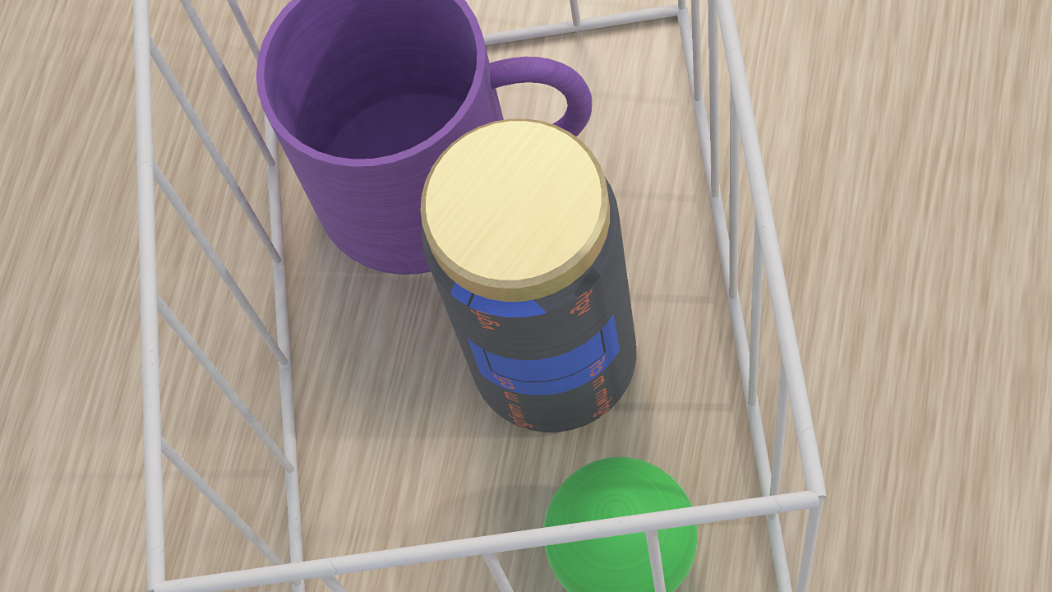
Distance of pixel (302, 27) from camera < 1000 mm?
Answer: Yep.
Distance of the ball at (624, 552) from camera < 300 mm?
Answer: Nope.
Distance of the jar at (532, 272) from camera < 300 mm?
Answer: Nope.
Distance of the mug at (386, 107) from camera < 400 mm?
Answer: Nope.
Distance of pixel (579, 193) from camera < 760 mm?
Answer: Yep.
